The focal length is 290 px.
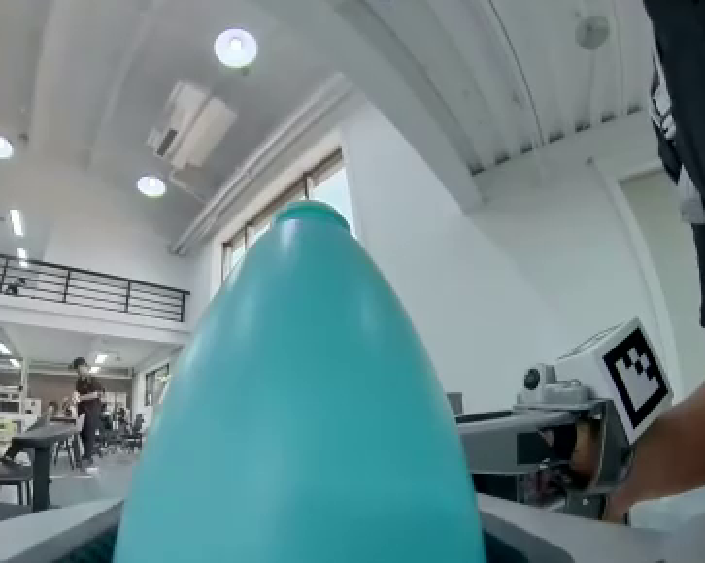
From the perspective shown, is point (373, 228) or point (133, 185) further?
point (133, 185)

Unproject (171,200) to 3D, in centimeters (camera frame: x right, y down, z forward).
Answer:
(-376.0, -192.2, 566.3)

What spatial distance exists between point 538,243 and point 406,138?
4.276 ft

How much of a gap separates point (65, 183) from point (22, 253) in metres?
1.625

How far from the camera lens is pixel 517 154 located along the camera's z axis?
7.998ft

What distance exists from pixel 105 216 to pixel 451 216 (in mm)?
6177

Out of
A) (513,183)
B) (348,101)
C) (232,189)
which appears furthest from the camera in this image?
(232,189)

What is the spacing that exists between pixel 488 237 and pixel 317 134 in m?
3.038

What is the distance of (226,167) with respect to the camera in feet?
17.646

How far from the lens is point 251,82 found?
13.198 ft

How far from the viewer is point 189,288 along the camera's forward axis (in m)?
6.058

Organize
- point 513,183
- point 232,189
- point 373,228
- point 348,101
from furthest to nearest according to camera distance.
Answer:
point 232,189
point 348,101
point 373,228
point 513,183

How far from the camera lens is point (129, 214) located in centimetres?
518.1

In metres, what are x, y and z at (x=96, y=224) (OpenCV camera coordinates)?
(-4.959, -1.453, 4.604)

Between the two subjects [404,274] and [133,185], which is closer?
[404,274]

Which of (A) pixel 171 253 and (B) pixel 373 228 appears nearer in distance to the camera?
(B) pixel 373 228

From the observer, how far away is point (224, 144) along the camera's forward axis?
16.130ft

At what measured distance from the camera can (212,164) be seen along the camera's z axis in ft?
17.159

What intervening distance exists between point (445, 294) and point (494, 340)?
1.894 feet

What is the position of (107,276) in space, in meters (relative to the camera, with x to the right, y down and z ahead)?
(-4.682, -0.342, 4.571)

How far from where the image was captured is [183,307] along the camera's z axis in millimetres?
5893

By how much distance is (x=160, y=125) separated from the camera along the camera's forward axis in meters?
3.967

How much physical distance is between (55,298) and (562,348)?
279.45 inches
